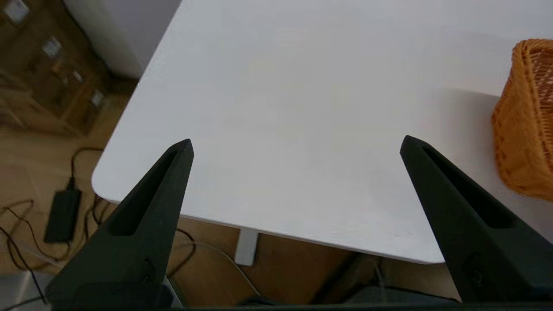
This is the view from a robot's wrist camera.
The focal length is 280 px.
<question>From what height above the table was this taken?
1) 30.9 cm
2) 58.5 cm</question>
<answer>1)</answer>
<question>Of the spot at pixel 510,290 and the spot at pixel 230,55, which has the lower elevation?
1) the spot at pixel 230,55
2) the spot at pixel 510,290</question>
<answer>1)</answer>
